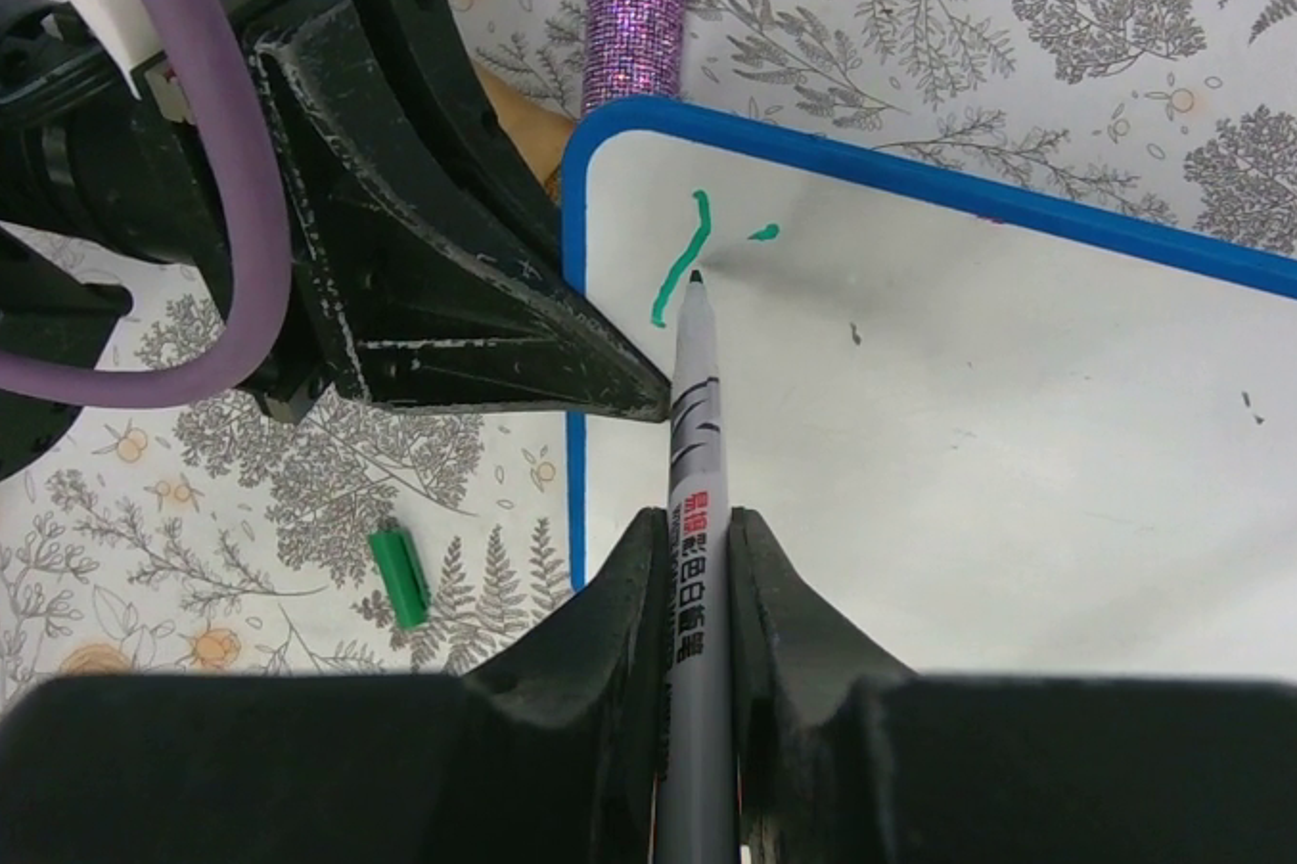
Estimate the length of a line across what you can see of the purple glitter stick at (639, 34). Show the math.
Actual span ≈ 3.5 cm
Edges: (588, 32), (682, 36)
Span in the image = √((682 - 588)² + (36 - 32)²) = 94 px
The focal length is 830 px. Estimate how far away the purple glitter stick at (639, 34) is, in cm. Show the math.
Depth = focal length · actual span / span in the image = 830 · 3.5 / 94 = 30.9 cm
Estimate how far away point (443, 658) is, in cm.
34.3
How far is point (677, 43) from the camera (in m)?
0.316
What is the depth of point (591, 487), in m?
0.262
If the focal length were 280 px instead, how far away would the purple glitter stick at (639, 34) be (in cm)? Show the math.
Depth = focal length · actual span / span in the image = 280 · 3.5 / 94 = 10.4 cm
